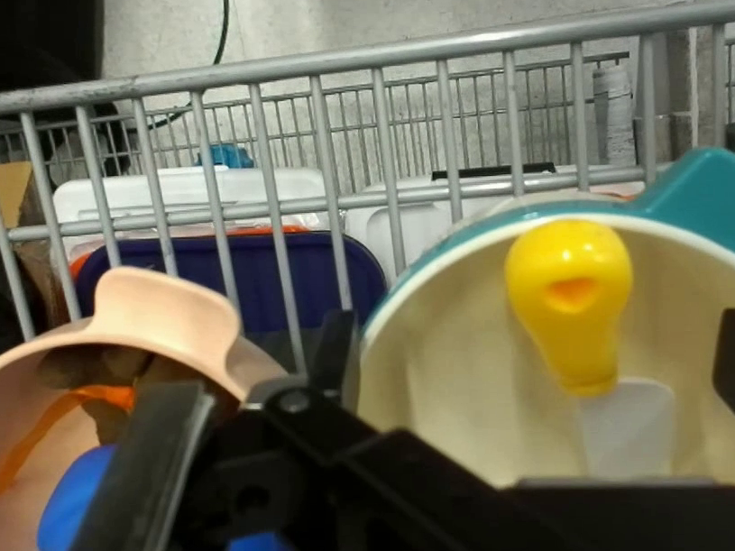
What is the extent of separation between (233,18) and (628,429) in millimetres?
851

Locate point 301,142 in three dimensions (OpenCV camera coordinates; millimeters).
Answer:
(-83, -170, 856)

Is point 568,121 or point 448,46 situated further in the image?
point 568,121

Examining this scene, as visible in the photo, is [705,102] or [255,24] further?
[255,24]

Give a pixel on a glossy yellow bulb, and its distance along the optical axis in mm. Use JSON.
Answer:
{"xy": [576, 321], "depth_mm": 149}

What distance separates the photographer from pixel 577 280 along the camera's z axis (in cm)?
14.2

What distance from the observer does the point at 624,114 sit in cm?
69.4

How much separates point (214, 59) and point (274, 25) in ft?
0.318

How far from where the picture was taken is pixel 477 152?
82.2 cm

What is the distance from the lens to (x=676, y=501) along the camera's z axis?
0.295 feet

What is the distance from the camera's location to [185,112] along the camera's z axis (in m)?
0.832

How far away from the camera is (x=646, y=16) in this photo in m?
0.178

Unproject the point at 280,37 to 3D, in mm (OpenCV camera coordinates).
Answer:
(-115, -318, 891)

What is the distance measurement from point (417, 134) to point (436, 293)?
68.0 cm

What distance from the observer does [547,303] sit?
5.83 inches

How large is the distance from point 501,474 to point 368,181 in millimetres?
684

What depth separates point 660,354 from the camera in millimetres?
167

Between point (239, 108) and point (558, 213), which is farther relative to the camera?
point (239, 108)
